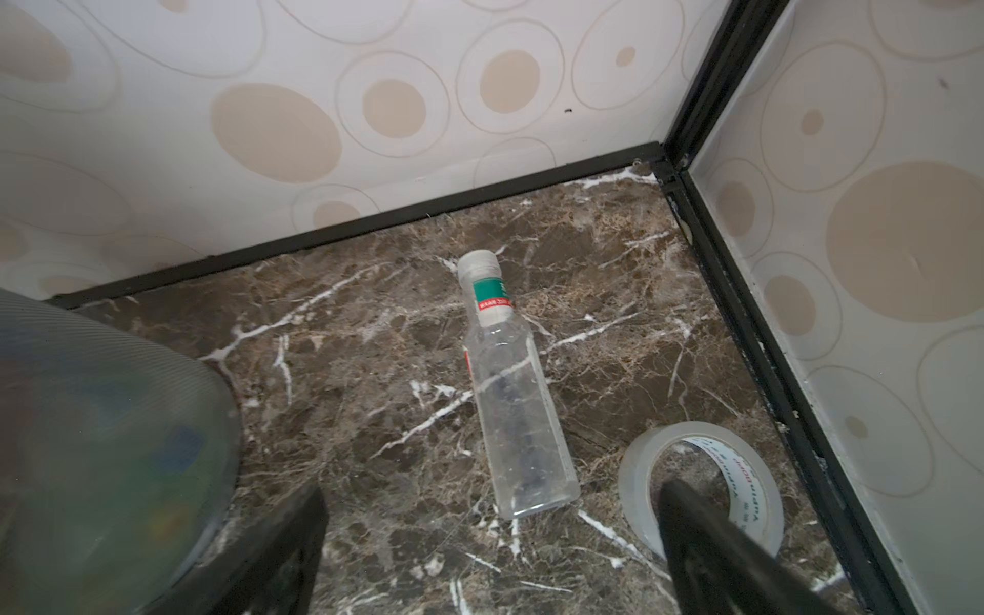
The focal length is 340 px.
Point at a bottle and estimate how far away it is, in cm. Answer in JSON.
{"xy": [534, 479], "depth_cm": 23.7}
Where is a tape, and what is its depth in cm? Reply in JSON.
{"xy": [756, 503], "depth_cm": 24.2}
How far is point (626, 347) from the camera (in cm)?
32.4
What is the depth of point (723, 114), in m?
0.365
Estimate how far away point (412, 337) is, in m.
0.346
